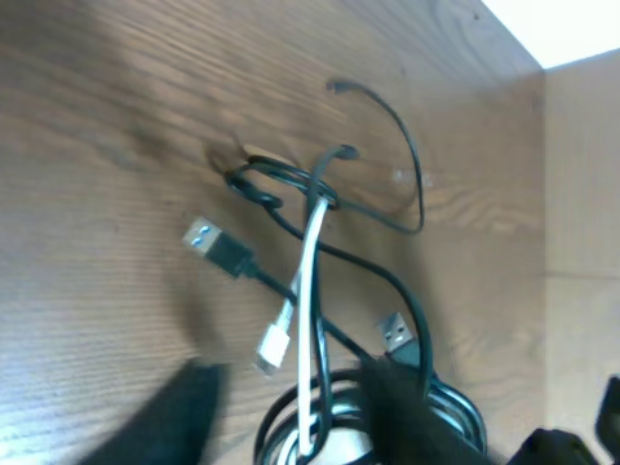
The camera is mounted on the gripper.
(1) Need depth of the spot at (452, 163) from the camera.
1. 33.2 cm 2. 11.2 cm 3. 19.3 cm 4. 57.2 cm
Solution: 4
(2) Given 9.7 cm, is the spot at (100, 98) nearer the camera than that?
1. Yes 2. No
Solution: 2
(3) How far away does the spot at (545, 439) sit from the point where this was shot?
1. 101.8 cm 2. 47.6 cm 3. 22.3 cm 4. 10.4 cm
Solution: 3
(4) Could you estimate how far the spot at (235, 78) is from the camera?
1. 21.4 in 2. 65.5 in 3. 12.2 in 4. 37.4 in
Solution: 3
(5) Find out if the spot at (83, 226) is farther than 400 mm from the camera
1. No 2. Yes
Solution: 1
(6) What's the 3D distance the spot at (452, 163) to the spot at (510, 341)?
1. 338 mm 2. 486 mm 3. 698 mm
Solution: 1
